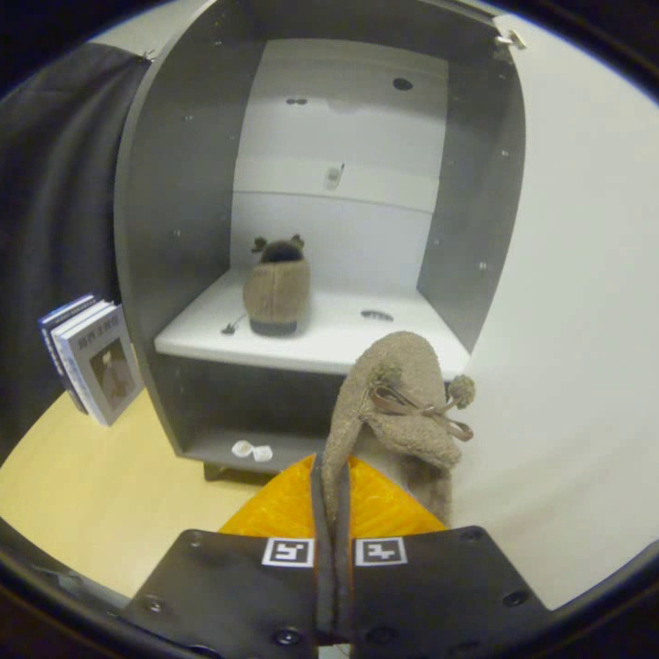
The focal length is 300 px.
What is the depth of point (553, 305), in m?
0.186
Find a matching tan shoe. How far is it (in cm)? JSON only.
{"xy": [277, 291], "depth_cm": 28.0}
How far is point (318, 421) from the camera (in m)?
0.456
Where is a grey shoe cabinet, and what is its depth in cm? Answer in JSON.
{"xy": [171, 228], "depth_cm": 26.4}
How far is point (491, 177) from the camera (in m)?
0.261
